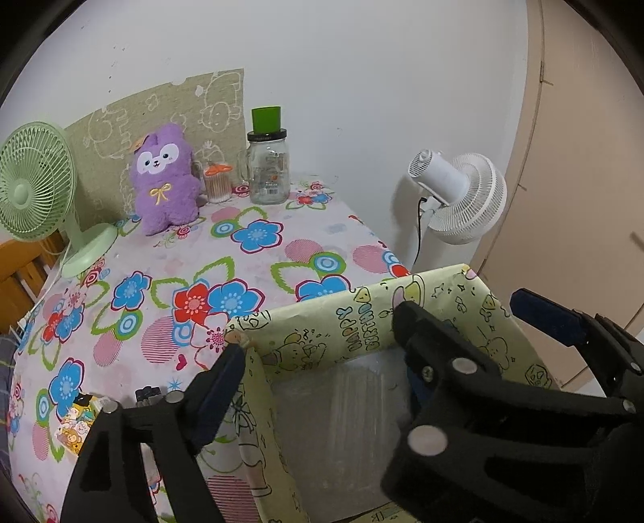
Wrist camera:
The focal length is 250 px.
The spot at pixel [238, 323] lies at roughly 5 inches from the camera.
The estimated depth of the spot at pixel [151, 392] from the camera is 6 inches.
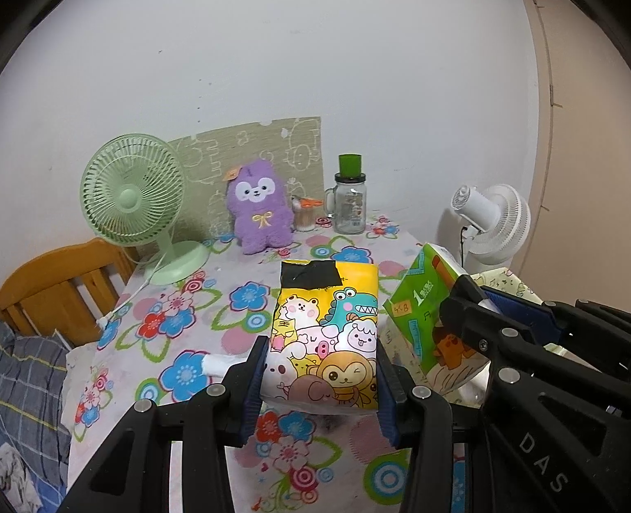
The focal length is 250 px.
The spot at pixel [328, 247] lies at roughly 22 inches from the camera.
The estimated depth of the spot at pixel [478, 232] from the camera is 28 inches.
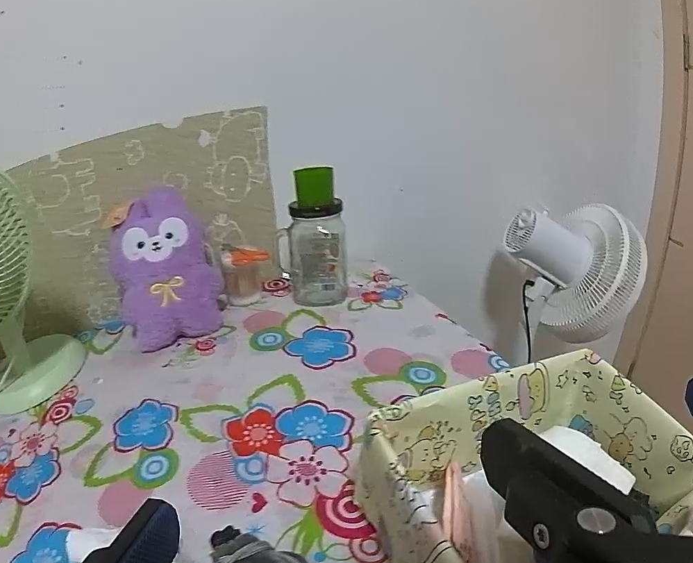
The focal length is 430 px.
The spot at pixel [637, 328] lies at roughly 43 inches from the camera.
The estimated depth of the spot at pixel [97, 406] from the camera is 16 inches.
